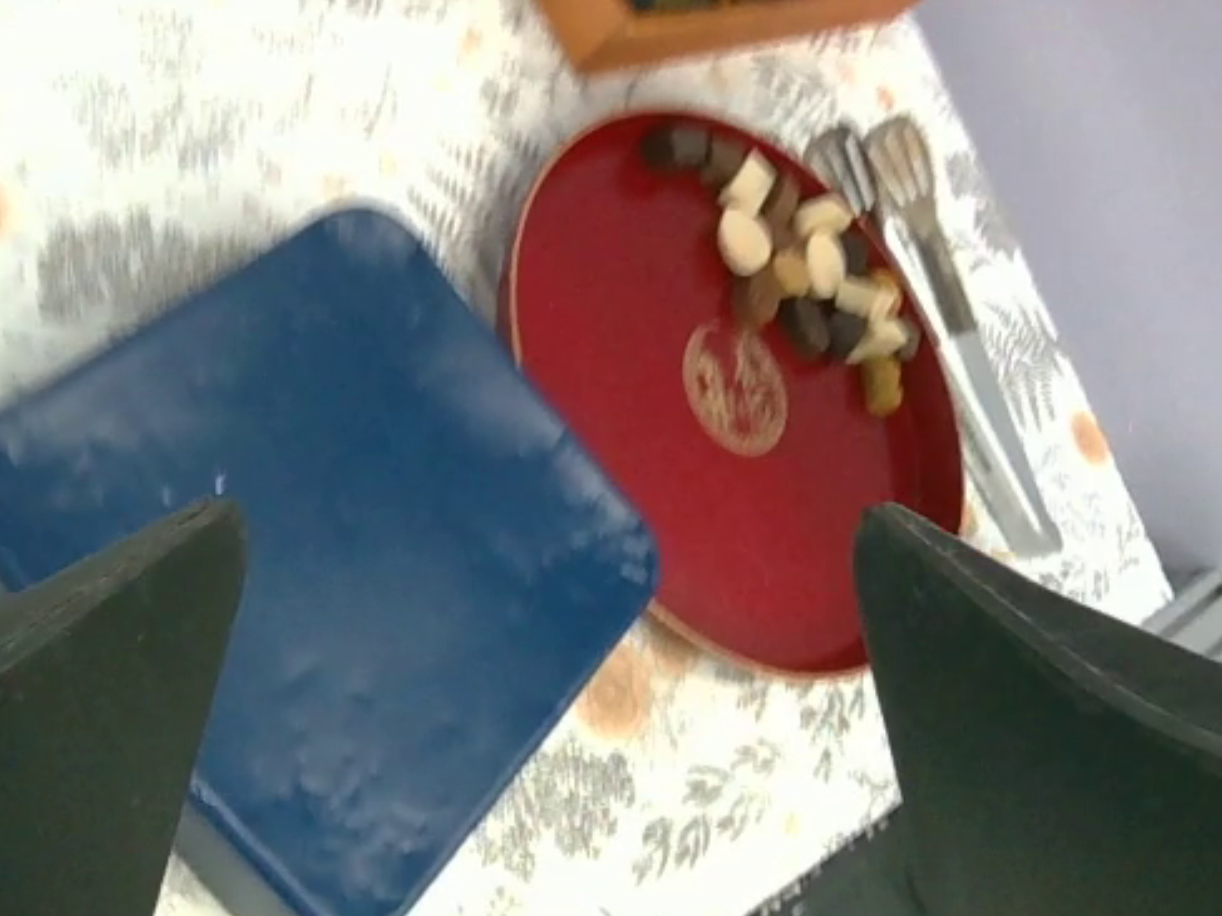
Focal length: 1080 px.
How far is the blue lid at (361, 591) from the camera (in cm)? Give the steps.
Physical span ~ 17.9 cm
Edge pixels: (141, 332), (515, 772)
Span in pixels = sqrt((515 - 141)**2 + (772 - 332)**2) = 577 px
Distance from the camera = focal length * physical span / span in pixels = 1080 * 17.9 / 577 = 33.5 cm
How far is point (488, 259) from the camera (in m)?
0.498
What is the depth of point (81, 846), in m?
0.099
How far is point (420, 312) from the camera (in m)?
0.386
